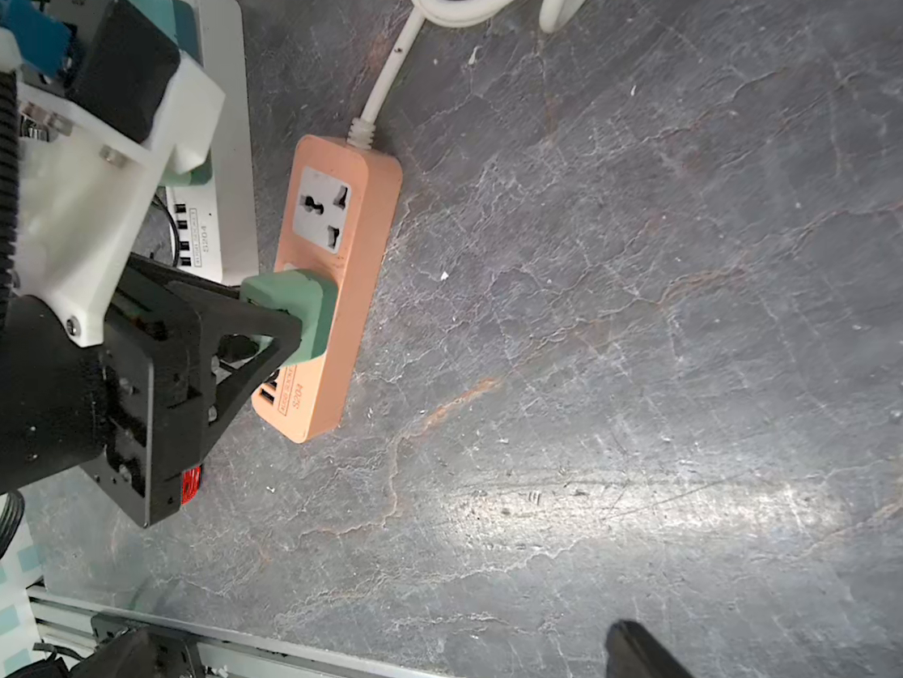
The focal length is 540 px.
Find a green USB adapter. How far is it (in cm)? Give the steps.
Pixel: (304, 312)
Edges: (276, 272), (325, 349)
Apparent span = √((325 − 276)² + (349 − 272)²) = 91 px
Physical span ≈ 4.8 cm
Depth = focal length × physical span ÷ apparent span = 540 × 4.8 ÷ 91 = 28.5 cm
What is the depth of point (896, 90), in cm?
17.4
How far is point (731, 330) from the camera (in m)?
0.213
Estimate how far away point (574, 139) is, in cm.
23.3
